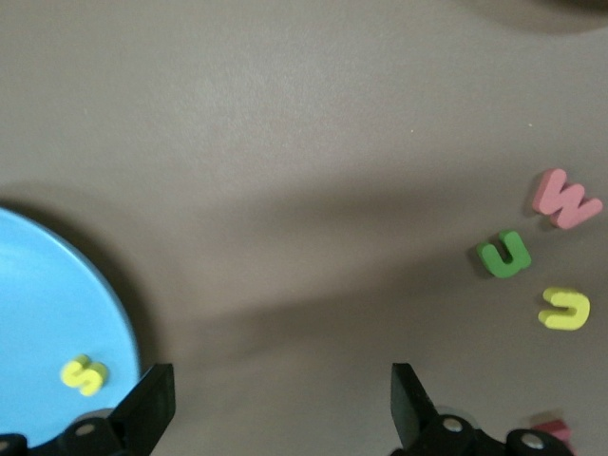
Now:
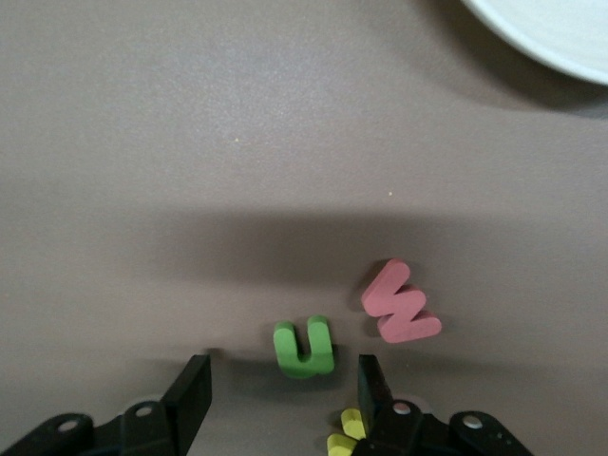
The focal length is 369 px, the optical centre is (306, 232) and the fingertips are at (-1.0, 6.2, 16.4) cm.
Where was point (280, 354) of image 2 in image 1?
[490, 264]
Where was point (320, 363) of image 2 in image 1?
[521, 260]
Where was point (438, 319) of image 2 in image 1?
[598, 199]
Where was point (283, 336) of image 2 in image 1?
[488, 251]
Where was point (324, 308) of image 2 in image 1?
[508, 222]
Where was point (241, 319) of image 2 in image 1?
[451, 251]
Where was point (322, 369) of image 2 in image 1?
[523, 264]
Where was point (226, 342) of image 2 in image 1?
[443, 272]
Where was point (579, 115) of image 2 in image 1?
out of view
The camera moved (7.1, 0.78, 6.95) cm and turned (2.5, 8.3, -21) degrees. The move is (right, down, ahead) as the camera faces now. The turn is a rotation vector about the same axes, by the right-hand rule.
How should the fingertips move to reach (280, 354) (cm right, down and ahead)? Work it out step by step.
Same point in image 1: (490, 264)
Lens distortion: small
Corrected for the turn = (490, 264) rotated by (-2.5, -8.3, 21) degrees = (405, 329)
Parallax in x = 405 - 280 = 125 px
Pixels from centre = 405 - 306 = 99 px
Depth = (focal length * move right - pixels from centre * move ahead) / parallax = (369 * 7.1 - 99 * 6.95) / 125 = (2619.9 - 688.05) / 125 = 1931.85 / 125 = 15.5 cm
Right of the camera = (x - centre x) * depth / focal length = (280 - 306) * 15.5 / 369 = -1.1 cm
Down from the camera = (y - centre y) * depth / focal length = (354 - 232) * 15.5 / 369 = 5.1 cm
From the fingertips = (right, down, depth) - fingertips = (-1.1, 5.1, 15.5) - (-1.0, 6.2, 16.4) = (-0.1, -1.1, -0.9) cm
If I closed now, would that point be between the fingertips? maybe
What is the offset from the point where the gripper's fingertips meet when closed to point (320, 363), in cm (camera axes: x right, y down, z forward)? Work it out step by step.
Same point in image 1: (521, 260)
Lens distortion: small
Corrected for the turn = (521, 260) rotated by (-2.5, -8.3, 21) degrees = (432, 335)
Parallax in x = 432 - 320 = 112 px
Pixels from centre = 432 - 306 = 126 px
Depth = (focal length * move right - pixels from centre * move ahead) / parallax = (369 * 7.1 - 126 * 6.95) / 112 = (2619.9 - 875.7) / 112 = 1744.2 / 112 = 15.6 cm
Right of the camera = (x - centre x) * depth / focal length = (320 - 306) * 15.6 / 369 = 0.6 cm
Down from the camera = (y - centre y) * depth / focal length = (363 - 232) * 15.6 / 369 = 5.5 cm
From the fingertips = (right, down, depth) - fingertips = (0.6, 5.5, 15.6) - (-1.0, 6.2, 16.4) = (1.6, -0.7, -0.8) cm
If I closed now, would that point be between the fingertips? yes
